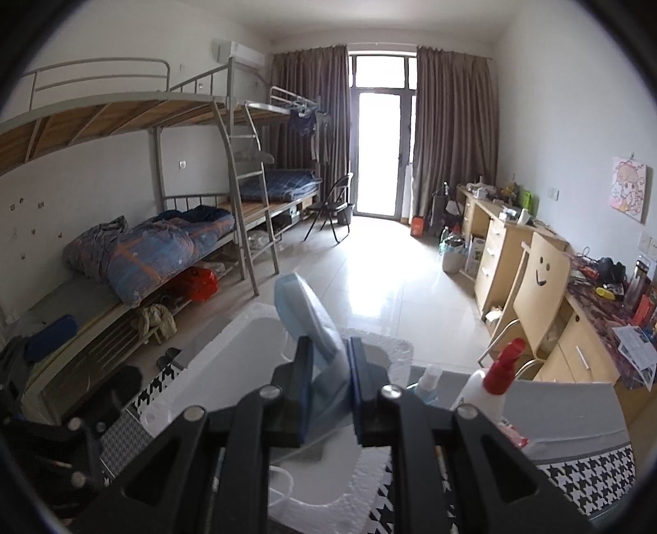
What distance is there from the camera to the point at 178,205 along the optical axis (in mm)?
2059

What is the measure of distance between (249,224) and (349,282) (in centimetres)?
94.9

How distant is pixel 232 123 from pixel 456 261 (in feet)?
7.267

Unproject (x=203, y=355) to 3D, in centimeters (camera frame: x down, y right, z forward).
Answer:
(6.3, -10.6, 18.8)

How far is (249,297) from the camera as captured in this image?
1804 mm

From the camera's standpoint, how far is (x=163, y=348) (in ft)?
4.175

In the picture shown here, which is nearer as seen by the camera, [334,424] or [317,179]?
[334,424]

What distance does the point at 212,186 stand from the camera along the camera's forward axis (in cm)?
262.5

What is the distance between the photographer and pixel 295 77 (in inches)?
109.23

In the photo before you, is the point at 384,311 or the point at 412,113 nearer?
the point at 384,311

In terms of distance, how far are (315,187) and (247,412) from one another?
340.1 centimetres

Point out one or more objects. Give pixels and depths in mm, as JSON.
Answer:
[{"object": "small bottle", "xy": [429, 380], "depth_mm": 230}, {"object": "foam box", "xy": [246, 357], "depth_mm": 228}, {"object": "red trigger", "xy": [499, 374], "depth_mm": 171}, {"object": "blue face mask", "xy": [316, 321], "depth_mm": 117}, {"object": "chair", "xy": [538, 284], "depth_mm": 791}]

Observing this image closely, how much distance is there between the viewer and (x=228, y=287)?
191.3 centimetres

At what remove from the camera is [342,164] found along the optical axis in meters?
3.223

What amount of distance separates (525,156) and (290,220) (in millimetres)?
2761

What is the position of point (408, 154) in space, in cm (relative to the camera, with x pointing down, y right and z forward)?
(-174.3, 109.9, 304.7)

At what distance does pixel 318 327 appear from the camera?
0.376 ft

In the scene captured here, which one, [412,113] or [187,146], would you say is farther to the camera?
[412,113]
